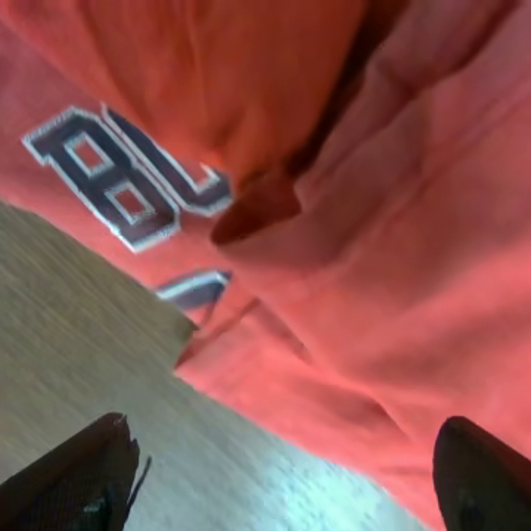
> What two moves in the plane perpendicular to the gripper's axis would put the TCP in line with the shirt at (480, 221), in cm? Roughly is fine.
right by 5; up by 3
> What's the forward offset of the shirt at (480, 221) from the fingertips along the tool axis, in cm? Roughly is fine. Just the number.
4
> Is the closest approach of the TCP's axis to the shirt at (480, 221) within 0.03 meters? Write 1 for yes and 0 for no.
0
